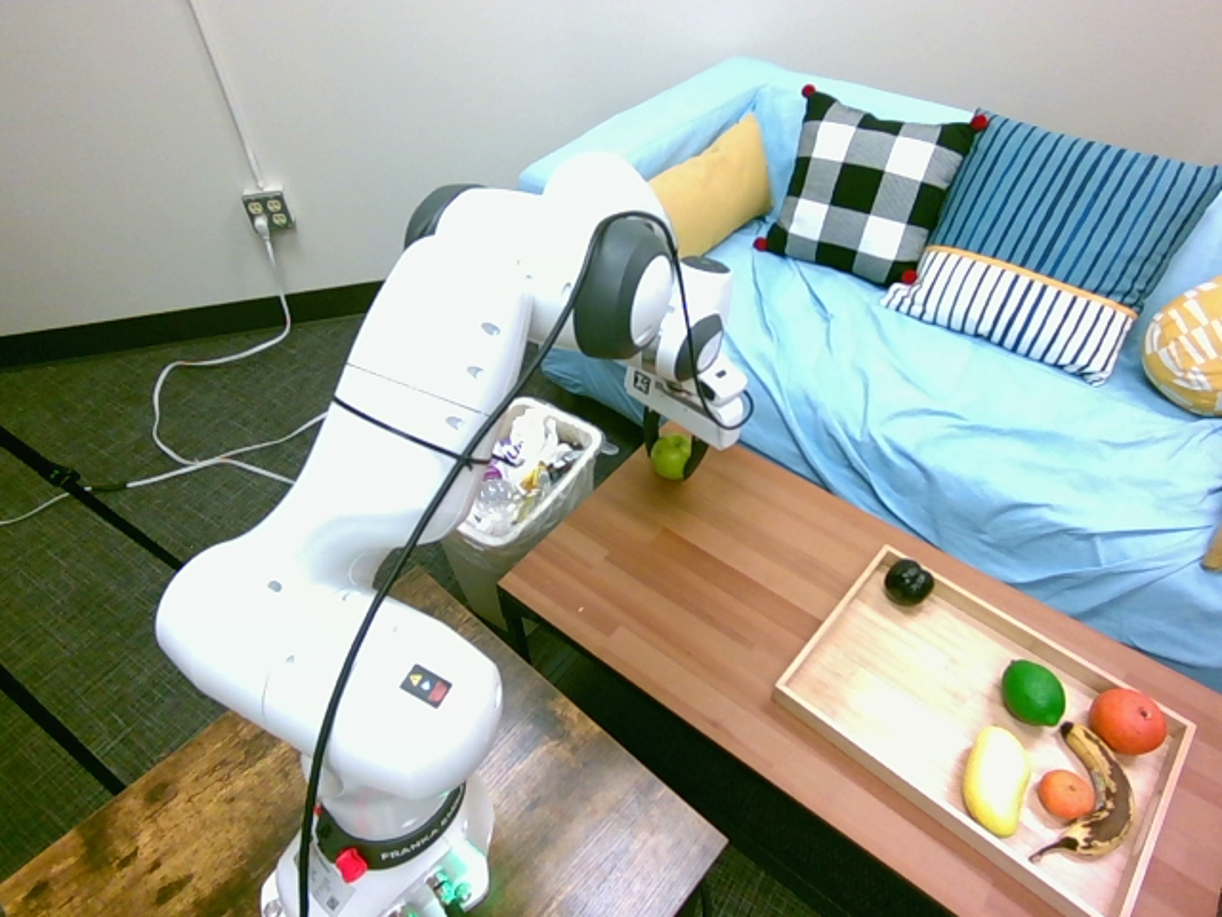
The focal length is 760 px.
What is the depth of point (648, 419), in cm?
119.1
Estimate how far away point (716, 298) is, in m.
0.976
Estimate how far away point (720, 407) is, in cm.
105.3
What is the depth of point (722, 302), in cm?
99.2
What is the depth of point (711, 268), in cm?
97.5
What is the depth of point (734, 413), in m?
1.067
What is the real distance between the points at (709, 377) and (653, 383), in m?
0.115
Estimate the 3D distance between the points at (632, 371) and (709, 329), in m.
0.234
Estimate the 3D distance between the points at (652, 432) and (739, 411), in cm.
17.1
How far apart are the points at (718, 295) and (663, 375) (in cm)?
12.8
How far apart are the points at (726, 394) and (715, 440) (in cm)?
8.0
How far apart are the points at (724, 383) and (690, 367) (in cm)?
12.2
